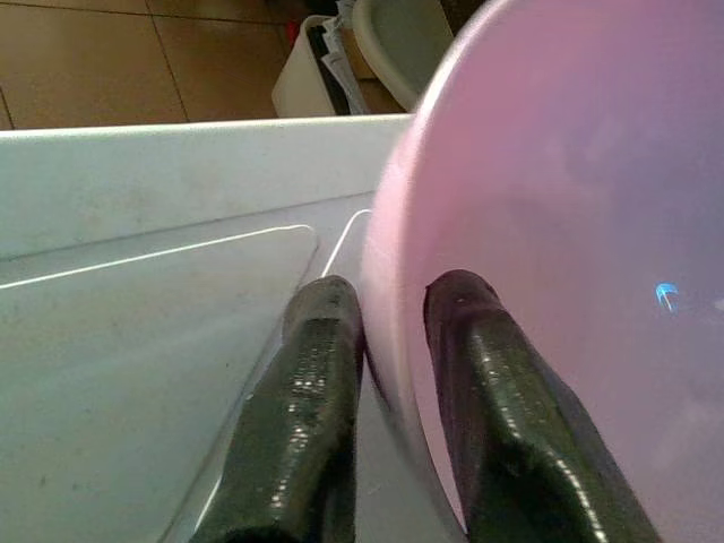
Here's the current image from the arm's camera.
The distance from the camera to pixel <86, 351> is 9.1 cm.
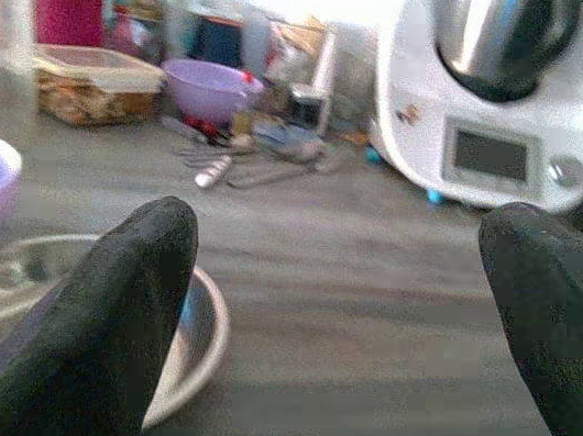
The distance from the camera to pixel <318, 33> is 67.8 cm.
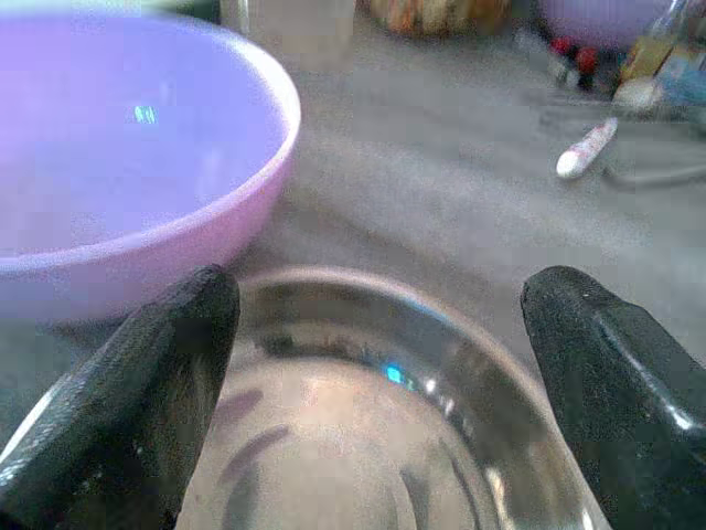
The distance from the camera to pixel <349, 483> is 12.4 cm.
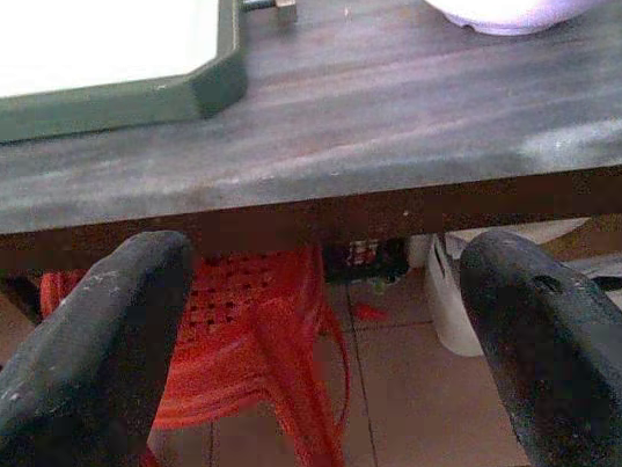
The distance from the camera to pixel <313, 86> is 22.7 cm.
